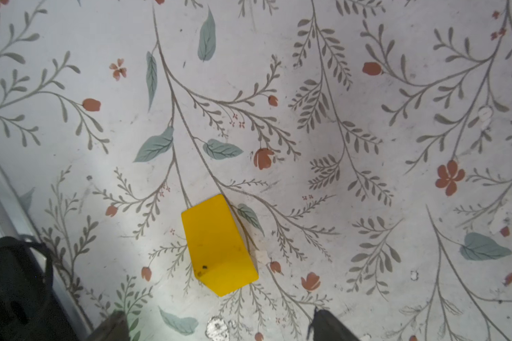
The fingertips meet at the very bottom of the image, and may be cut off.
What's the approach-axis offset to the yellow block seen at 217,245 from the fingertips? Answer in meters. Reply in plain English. Something like 0.038 metres.
